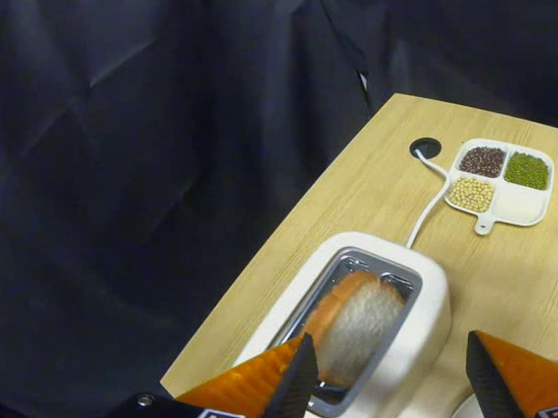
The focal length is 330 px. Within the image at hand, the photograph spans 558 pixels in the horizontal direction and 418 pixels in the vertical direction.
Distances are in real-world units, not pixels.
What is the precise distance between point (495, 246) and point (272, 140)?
68.0 cm

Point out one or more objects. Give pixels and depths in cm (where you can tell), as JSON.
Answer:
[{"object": "toaster", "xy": [380, 333], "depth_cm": 21.6}, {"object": "cord", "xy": [428, 206]}, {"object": "divided tray", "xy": [501, 179], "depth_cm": 39.5}]

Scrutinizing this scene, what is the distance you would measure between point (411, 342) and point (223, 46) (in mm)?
830

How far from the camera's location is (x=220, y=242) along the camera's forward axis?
35.57 inches

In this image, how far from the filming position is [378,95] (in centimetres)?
87.8

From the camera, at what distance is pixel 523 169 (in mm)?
389

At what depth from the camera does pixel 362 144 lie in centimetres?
59.4

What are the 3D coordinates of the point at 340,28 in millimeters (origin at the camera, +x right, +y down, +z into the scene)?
(123, -546, 752)

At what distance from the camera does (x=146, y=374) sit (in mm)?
799

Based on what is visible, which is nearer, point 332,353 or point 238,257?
point 332,353

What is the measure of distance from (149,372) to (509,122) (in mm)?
1138

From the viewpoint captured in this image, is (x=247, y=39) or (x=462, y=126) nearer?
(x=462, y=126)

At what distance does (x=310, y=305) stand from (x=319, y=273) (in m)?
0.03

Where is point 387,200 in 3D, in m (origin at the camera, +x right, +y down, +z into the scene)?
(0.164, -0.014, 0.486)

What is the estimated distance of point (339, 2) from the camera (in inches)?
27.18

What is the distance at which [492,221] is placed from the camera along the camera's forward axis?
0.37 meters

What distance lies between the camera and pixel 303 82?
839mm

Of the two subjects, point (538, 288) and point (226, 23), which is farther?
point (226, 23)
